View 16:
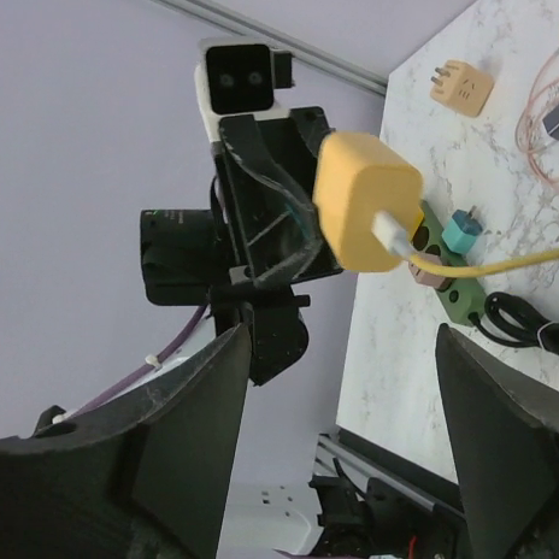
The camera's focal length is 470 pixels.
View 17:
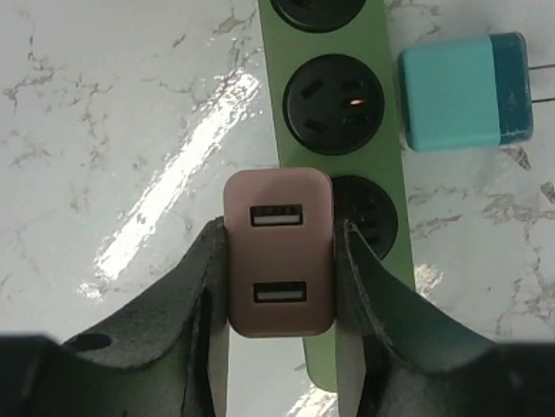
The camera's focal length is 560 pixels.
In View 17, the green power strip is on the right.
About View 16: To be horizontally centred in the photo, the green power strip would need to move left.
